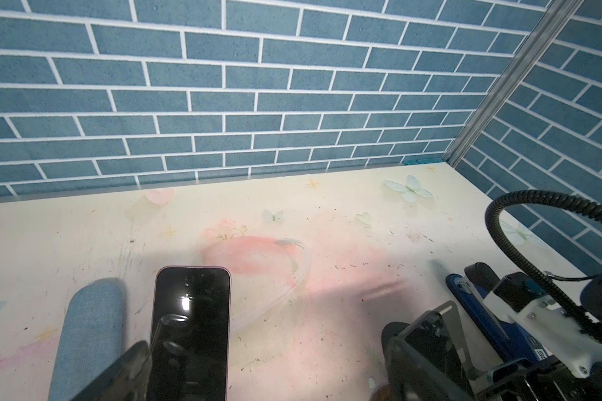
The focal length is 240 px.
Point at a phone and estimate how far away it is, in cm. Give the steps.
Position in the image: (191, 302)
Edges: (150, 334), (228, 338)
Size in the image = sqrt((228 - 150)^2 + (338 - 334)^2) = 78 px
Actual size: about 7.0 cm
Distance = focal length * actual size / size in the image = 240 * 7.0 / 78 = 21.5 cm
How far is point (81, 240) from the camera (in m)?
0.392
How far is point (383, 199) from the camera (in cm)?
55.4
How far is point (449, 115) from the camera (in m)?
0.630
